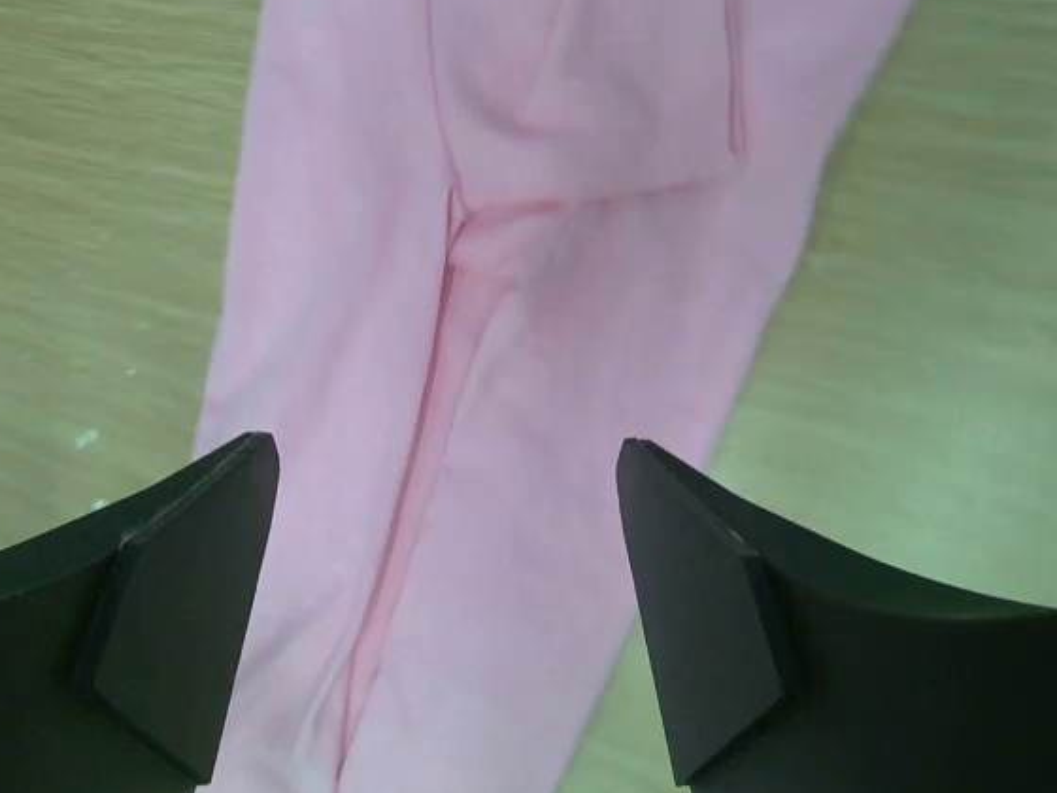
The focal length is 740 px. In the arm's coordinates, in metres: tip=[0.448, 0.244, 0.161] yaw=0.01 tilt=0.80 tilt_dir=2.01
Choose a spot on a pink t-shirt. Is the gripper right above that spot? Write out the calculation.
Pink t-shirt: pixel (576, 269)
Going straight down, the gripper lands at: (601, 353)
Offset right in the image ≈ -0.011 m
Offset up in the image ≈ 0.031 m
Image right, in the arm's axes = (cos(yaw), sin(yaw)) = (cos(0.01), sin(0.01)) = (1.000, 0.010)
Image up, in the arm's axes = (-sin(yaw), cos(yaw)) = (-0.010, 1.000)
Move = offset right × image right + offset up × image up = -0.011 × (1.000, 0.010) + 0.031 × (-0.010, 1.000) = (-0.011, 0.031) m
New position = tip + move = (0.448, 0.244) + (-0.011, 0.031) = (0.437, 0.275) m
Length of the move = √((-0.011)² + 0.031²) = 0.033 m
Lined up (within 0.02 m)? 0.033 ≥ 0.02, so no
